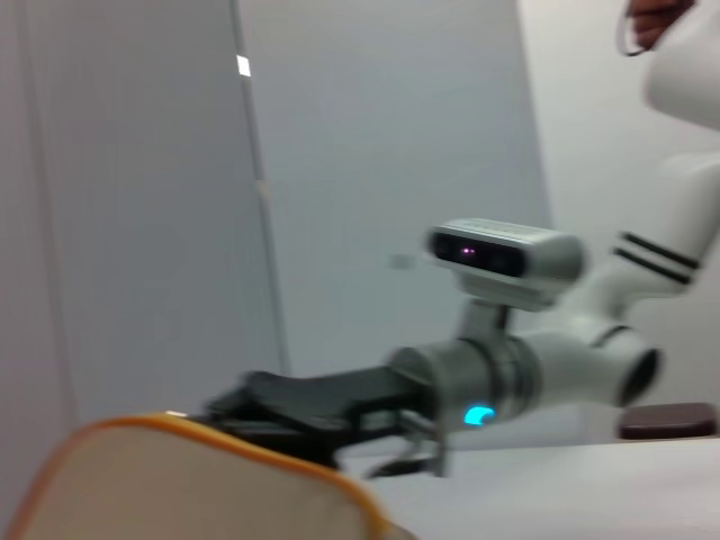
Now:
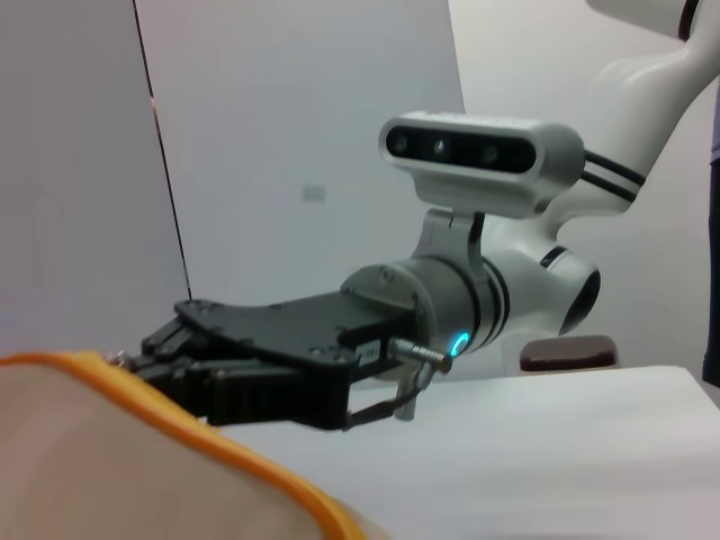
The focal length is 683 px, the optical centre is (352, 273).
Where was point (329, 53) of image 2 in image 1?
[414, 136]
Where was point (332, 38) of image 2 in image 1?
[417, 123]
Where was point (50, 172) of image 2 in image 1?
[169, 248]
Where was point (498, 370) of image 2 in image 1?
[580, 438]
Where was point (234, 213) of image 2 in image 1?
[326, 281]
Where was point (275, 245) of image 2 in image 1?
[362, 311]
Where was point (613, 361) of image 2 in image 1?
[712, 431]
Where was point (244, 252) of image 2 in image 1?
[334, 317]
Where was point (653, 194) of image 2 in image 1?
out of view
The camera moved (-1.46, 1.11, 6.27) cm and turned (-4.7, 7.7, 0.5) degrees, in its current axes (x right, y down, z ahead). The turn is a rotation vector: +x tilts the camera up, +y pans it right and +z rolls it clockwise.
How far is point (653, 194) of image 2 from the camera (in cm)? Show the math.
Match in image 1: out of view, so can't triangulate
Estimated depth ≈ 214.3 cm
